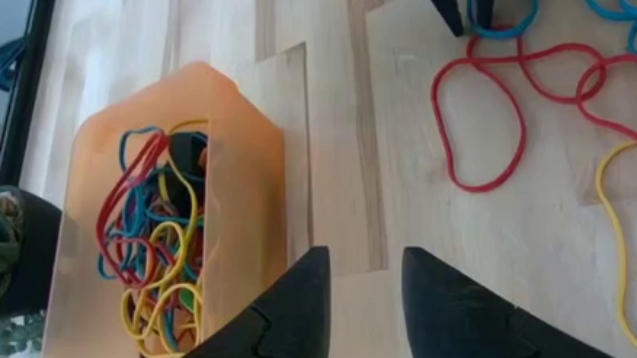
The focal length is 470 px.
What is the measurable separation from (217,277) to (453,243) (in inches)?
4.26

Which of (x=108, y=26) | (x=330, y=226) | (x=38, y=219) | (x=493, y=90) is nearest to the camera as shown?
(x=493, y=90)

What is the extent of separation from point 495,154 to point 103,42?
405 millimetres

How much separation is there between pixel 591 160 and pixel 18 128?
1.744ft

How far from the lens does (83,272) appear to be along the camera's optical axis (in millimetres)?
286

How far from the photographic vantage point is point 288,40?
0.318m

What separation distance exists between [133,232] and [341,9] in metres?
0.184

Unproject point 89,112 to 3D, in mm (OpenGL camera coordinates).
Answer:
(-214, 62, -442)

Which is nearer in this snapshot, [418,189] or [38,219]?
[418,189]

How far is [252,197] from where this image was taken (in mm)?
251

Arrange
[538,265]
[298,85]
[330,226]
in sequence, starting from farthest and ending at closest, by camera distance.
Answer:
[298,85] > [330,226] > [538,265]

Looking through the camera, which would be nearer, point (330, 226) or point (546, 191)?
point (546, 191)

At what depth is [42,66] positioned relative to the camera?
0.532m

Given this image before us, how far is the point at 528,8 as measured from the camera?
22.8cm

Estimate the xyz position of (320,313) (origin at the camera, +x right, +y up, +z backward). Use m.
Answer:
(0.000, -0.022, -0.078)

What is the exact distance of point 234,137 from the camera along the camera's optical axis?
9.76 inches

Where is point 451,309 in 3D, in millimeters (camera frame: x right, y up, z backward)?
(21, -21, -74)

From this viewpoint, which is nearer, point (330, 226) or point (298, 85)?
point (330, 226)

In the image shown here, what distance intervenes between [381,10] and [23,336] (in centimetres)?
33.2

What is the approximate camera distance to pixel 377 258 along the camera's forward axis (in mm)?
235

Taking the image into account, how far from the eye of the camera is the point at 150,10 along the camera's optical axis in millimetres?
433

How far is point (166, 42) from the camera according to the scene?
0.402m

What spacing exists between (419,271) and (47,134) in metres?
0.491
